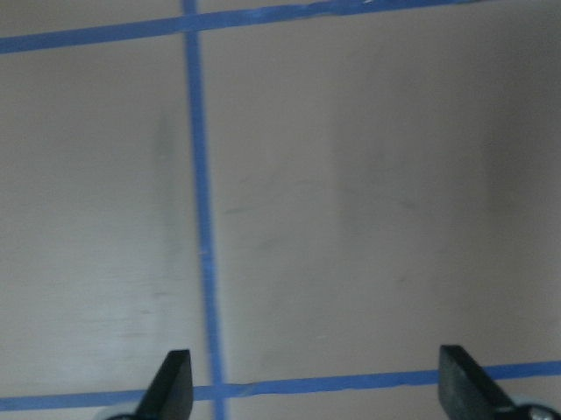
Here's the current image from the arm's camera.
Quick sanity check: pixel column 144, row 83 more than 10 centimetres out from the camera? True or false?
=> True.
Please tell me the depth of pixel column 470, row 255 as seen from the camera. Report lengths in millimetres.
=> 261 millimetres.
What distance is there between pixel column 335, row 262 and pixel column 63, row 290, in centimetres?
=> 18.2 centimetres.
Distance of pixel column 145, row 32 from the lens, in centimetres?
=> 25.7 centimetres.
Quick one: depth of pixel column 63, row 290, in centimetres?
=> 27.2 centimetres.
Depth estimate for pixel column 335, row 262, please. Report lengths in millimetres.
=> 264 millimetres.
